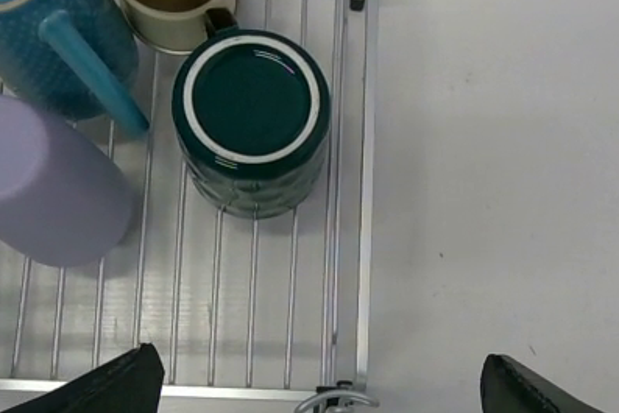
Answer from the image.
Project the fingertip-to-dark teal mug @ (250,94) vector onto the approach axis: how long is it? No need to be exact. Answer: around 20 centimeters
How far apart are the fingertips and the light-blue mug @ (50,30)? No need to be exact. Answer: around 25 centimeters
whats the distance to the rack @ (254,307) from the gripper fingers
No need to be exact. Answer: around 29 centimeters
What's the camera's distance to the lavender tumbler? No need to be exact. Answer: around 27 centimeters
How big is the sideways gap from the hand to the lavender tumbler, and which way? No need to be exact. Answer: left: 14 centimeters
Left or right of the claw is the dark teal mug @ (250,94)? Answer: left
